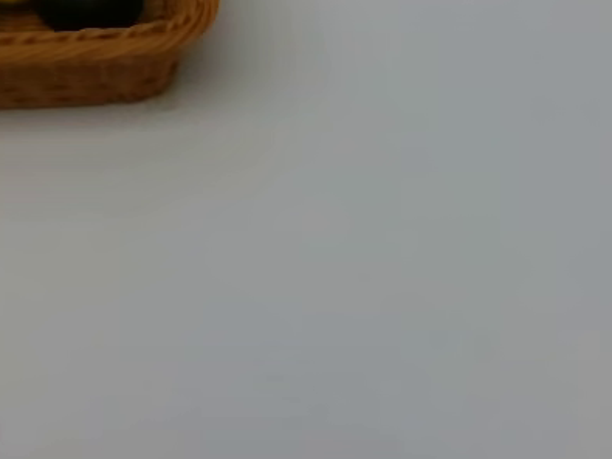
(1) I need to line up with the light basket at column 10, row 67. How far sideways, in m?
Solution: 0.150 meters left.
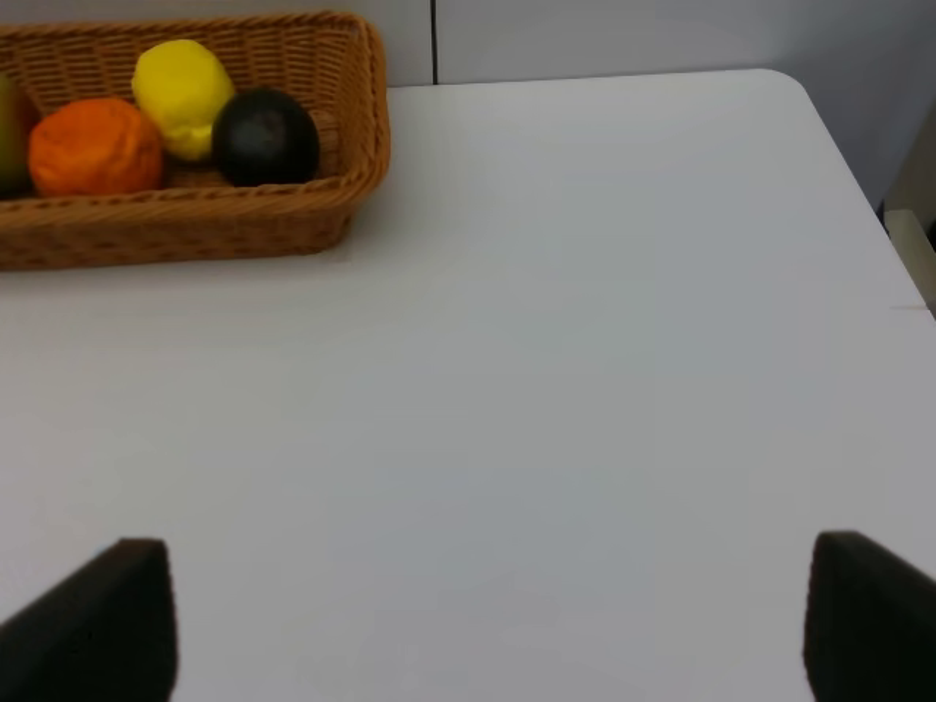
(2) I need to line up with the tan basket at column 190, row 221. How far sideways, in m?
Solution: 0.152 meters left.
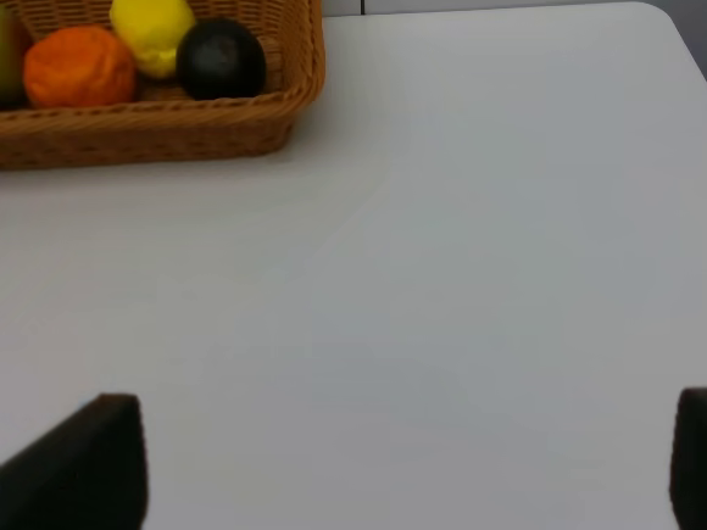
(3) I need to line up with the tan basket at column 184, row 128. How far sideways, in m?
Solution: 0.139 meters left.
